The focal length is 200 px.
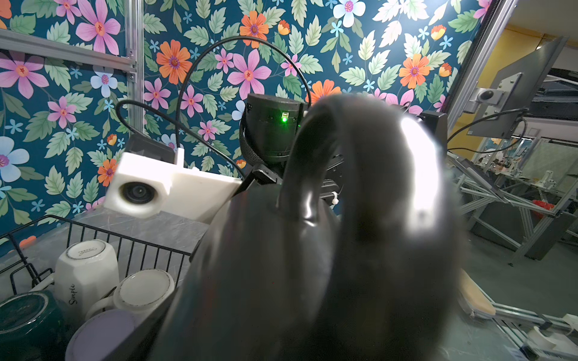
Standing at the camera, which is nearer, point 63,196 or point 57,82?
point 57,82

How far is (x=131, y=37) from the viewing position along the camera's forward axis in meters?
0.618

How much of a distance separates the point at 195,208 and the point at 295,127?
12.7 cm

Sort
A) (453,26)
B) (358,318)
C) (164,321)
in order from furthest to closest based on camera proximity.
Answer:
(453,26) > (164,321) > (358,318)

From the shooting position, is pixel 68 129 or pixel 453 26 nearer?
pixel 68 129

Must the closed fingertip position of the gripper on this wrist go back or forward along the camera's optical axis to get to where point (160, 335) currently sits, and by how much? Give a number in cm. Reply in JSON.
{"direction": "back", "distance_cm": 3.0}

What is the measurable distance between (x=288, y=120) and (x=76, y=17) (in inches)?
25.03

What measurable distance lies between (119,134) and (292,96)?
1.943ft

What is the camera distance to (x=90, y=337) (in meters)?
0.212

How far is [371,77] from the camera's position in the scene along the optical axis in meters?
0.633

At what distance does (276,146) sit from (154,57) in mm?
698

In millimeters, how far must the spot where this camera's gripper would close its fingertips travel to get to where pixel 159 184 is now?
96

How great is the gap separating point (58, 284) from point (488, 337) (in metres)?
0.947

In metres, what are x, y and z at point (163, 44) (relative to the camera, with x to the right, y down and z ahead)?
(-0.365, -0.417, 0.646)

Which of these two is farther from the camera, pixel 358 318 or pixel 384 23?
pixel 384 23

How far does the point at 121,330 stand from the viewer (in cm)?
22.6

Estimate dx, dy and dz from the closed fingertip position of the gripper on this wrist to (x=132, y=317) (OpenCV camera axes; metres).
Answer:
(-0.171, 0.099, 0.146)

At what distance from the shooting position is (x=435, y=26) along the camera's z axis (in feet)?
1.897

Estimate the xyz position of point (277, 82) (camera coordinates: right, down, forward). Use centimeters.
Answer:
(-0.1, -30.6, 65.9)

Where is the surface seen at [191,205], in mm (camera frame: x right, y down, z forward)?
(-65, 16, 152)

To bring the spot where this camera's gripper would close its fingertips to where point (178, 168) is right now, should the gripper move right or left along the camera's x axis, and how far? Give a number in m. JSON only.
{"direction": "left", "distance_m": 0.068}

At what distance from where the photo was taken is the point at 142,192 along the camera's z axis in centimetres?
13.4

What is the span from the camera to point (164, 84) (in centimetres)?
68.7

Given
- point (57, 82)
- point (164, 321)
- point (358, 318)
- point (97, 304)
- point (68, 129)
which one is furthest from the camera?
point (68, 129)

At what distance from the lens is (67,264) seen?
295 millimetres

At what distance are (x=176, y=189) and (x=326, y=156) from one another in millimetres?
116

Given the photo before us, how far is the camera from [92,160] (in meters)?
0.607
